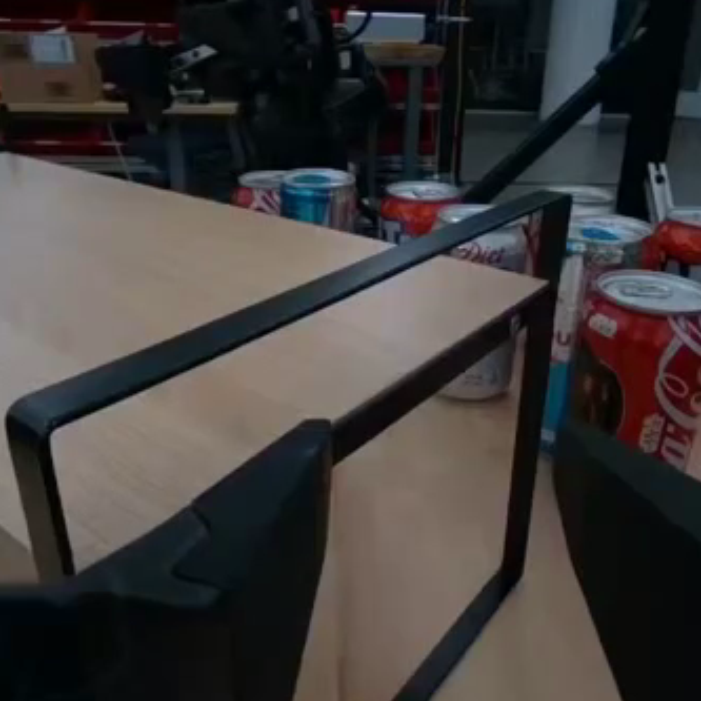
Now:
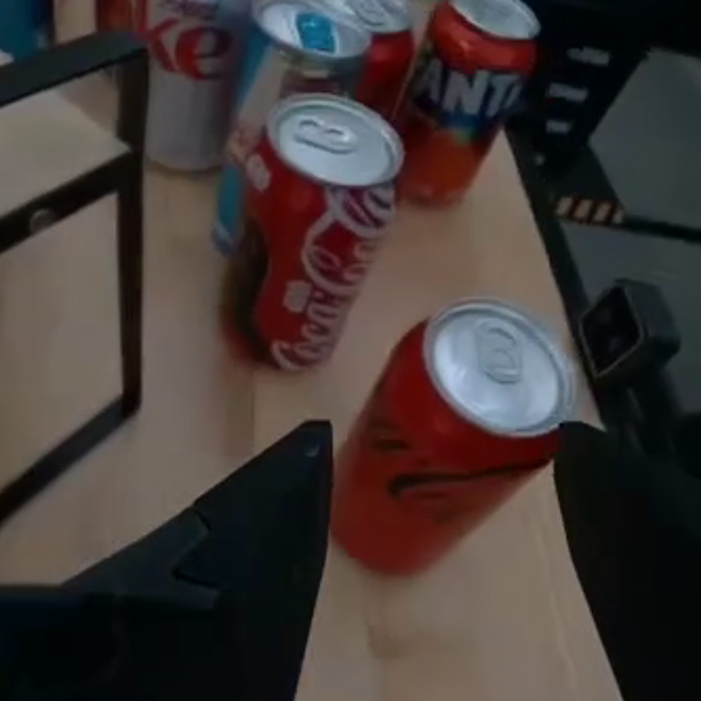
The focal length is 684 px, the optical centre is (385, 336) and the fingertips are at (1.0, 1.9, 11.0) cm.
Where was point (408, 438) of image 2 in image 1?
out of view
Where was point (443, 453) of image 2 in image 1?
out of view
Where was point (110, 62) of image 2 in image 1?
[536, 209]
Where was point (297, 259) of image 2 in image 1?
[651, 392]
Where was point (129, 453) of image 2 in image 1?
[519, 629]
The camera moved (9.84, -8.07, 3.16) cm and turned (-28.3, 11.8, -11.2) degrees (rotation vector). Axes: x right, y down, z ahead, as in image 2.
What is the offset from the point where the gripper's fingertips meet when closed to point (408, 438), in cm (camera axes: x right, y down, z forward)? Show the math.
Match in image 1: out of view, so can't triangulate
Depth by eye ≈ 21.9 cm
Right of the camera = (x − centre x) × depth ÷ focal length = (408 − 385) × 21.9 ÷ 684 = 0.7 cm
Down from the camera = (y − centre y) × depth ÷ focal length = (438 − 336) × 21.9 ÷ 684 = 3.3 cm
From the fingertips = (right, down, depth) − fingertips = (0.7, 3.3, 21.9) − (1.0, 1.9, 11.0) = (-0.3, 1.4, 10.9) cm
Between the fingers? no
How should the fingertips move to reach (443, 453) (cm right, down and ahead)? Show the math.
Match in image 1: out of view, so can't triangulate
Depth by eye ≈ 21.3 cm
Right of the camera = (x − centre x) × depth ÷ focal length = (443 − 385) × 21.3 ÷ 684 = 1.8 cm
Down from the camera = (y − centre y) × depth ÷ focal length = (453 − 336) × 21.3 ÷ 684 = 3.6 cm
From the fingertips = (right, down, depth) − fingertips = (1.8, 3.6, 21.3) − (1.0, 1.9, 11.0) = (0.8, 1.7, 10.3) cm
Between the fingers? no
